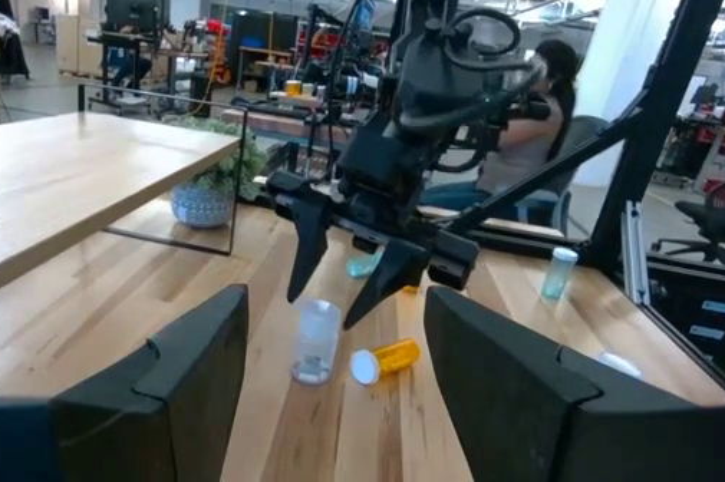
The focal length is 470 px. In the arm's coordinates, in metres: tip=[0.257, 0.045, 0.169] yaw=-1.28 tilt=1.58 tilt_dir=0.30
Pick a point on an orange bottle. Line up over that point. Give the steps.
Orange bottle: pixel (384, 359)
Going straight down, the gripper lands: below the picture
Error right in the picture ~ 0.079 m
Error up in the picture ~ 0.237 m
Picture right, in the arm's axes = (cos(yaw), sin(yaw)) = (cos(-1.28), sin(-1.28)) = (0.287, -0.958)
Picture up, in the arm's axes = (-sin(yaw), cos(yaw)) = (0.958, 0.287)
Move = error right * picture right + error up * picture up = 0.079 * (0.287, -0.958) + 0.237 * (0.958, 0.287) = (0.250, -0.008) m
Goal = tip + move = (0.257, 0.045) + (0.250, -0.008) = (0.507, 0.037) m
Length of the move = sqrt(0.250**2 + (-0.008)**2) = 0.250 m
Already lined up (within 0.02 m)? 0.250 >= 0.02, so no
